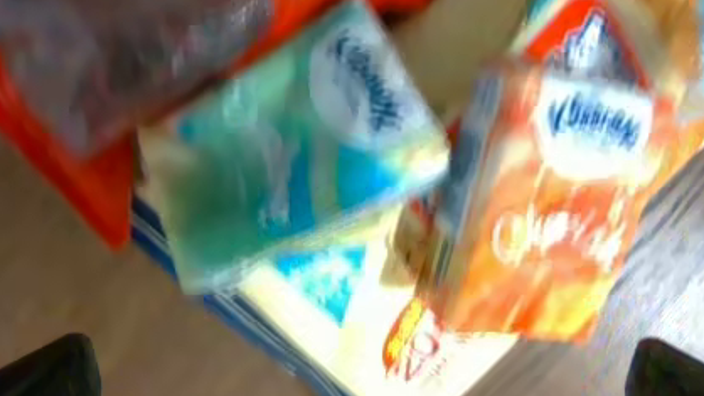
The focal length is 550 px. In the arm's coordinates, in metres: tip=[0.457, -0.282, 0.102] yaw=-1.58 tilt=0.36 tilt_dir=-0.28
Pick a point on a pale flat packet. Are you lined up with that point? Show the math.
Pale flat packet: pixel (383, 327)
Spot straight below the gripper: (337, 262)
Gap right in the image: about 0.015 m
Gap up in the image: about -0.024 m
Image right, in the arm's axes = (cos(yaw), sin(yaw)) = (cos(-1.58), sin(-1.58)) = (-0.009, -1.000)
Image up, in the arm's axes = (-sin(yaw), cos(yaw)) = (1.000, -0.009)
Move = gap right * image right + gap up * image up = 0.015 * (-0.009, -1.000) + (-0.024) * (1.000, -0.009) = (-0.024, -0.015) m
Goal = tip + move = (0.457, -0.282) + (-0.024, -0.015) = (0.433, -0.297) m
Length of the move = sqrt((-0.024)^2 + (-0.015)^2) = 0.028 m
Lined up (within 0.02 m)? 0.028 >= 0.02, so no
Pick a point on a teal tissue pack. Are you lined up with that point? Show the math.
Teal tissue pack: pixel (298, 132)
Spot straight below the gripper: (337, 262)
Gap right in the image: about -0.011 m
Gap up in the image: about 0.039 m
Image right, in the arm's axes = (cos(yaw), sin(yaw)) = (cos(-1.58), sin(-1.58)) = (-0.009, -1.000)
Image up, in the arm's axes = (-sin(yaw), cos(yaw)) = (1.000, -0.009)
Move = gap right * image right + gap up * image up = -0.011 * (-0.009, -1.000) + 0.039 * (1.000, -0.009) = (0.039, 0.011) m
Goal = tip + move = (0.457, -0.282) + (0.039, 0.011) = (0.496, -0.271) m
Length of the move = sqrt(0.039^2 + 0.011^2) = 0.041 m
Lined up (within 0.02 m)? 0.041 >= 0.02, so no
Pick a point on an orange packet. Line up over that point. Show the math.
Orange packet: pixel (566, 184)
Spot straight below the gripper: (337, 262)
Gap right in the image: about 0.059 m
Gap up in the image: about 0.027 m
Image right, in the arm's axes = (cos(yaw), sin(yaw)) = (cos(-1.58), sin(-1.58)) = (-0.009, -1.000)
Image up, in the arm's axes = (-sin(yaw), cos(yaw)) = (1.000, -0.009)
Move = gap right * image right + gap up * image up = 0.059 * (-0.009, -1.000) + 0.027 * (1.000, -0.009) = (0.026, -0.059) m
Goal = tip + move = (0.457, -0.282) + (0.026, -0.059) = (0.483, -0.341) m
Length of the move = sqrt(0.026^2 + (-0.059)^2) = 0.064 m
Lined up to begin with (within 0.02 m)? 0.064 >= 0.02, so no
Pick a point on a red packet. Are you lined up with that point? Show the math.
Red packet: pixel (80, 0)
Spot straight below the gripper: (337, 262)
Gap right in the image: about -0.067 m
Gap up in the image: about 0.072 m
Image right, in the arm's axes = (cos(yaw), sin(yaw)) = (cos(-1.58), sin(-1.58)) = (-0.009, -1.000)
Image up, in the arm's axes = (-sin(yaw), cos(yaw)) = (1.000, -0.009)
Move = gap right * image right + gap up * image up = -0.067 * (-0.009, -1.000) + 0.072 * (1.000, -0.009) = (0.073, 0.066) m
Goal = tip + move = (0.457, -0.282) + (0.073, 0.066) = (0.530, -0.216) m
Length of the move = sqrt(0.073^2 + 0.066^2) = 0.098 m
Lined up (within 0.02 m)? 0.098 >= 0.02, so no
